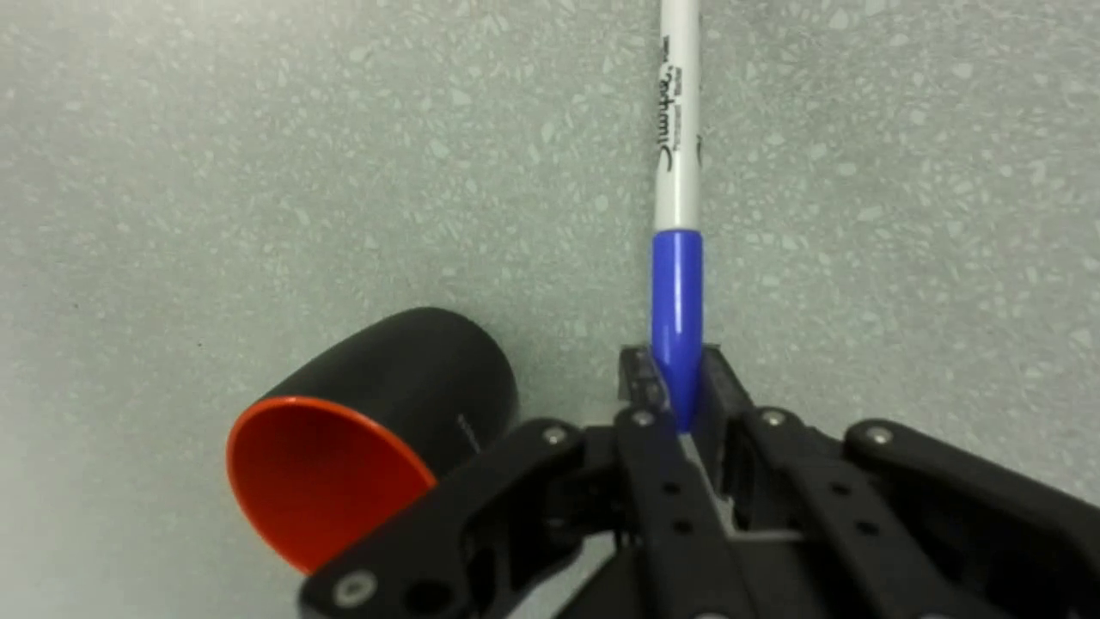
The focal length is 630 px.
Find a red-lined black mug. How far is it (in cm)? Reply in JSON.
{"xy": [391, 409], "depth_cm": 19.4}
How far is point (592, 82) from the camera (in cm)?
21.2
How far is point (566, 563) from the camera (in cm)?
12.2
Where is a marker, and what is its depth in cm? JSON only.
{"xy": [677, 239], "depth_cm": 16.6}
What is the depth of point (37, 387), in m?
0.392
